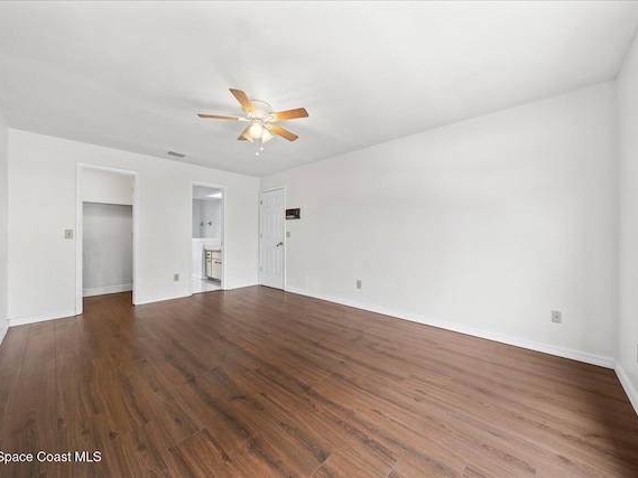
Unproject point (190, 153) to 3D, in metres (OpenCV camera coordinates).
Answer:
(-2.13, -1.40, 4.12)

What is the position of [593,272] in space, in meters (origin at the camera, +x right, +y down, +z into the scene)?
(2.45, 0.30, 2.41)

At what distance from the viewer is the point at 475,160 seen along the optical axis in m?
3.01

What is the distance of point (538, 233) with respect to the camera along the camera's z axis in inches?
104

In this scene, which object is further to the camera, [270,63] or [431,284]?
[431,284]

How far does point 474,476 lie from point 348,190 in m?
3.57

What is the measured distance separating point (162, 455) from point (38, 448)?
0.69 m

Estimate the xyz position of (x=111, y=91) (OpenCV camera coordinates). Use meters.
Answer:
(-1.94, -1.38, 2.31)

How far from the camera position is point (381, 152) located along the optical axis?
383cm

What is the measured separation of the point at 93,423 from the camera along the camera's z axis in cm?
149

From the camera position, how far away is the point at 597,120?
2398 mm

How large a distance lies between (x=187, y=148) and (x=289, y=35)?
282cm

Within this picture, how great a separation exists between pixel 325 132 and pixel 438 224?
73.6 inches

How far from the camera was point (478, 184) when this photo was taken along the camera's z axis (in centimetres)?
300

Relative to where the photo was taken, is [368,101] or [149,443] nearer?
[149,443]

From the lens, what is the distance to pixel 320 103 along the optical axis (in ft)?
8.60

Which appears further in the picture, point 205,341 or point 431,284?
point 431,284

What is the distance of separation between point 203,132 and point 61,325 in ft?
10.1

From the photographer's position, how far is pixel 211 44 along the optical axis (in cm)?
176

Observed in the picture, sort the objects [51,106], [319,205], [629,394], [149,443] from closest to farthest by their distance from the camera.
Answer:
[149,443], [629,394], [51,106], [319,205]

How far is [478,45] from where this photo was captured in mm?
1853

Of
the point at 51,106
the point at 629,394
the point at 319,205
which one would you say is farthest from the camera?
the point at 319,205

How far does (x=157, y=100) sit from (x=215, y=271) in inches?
166
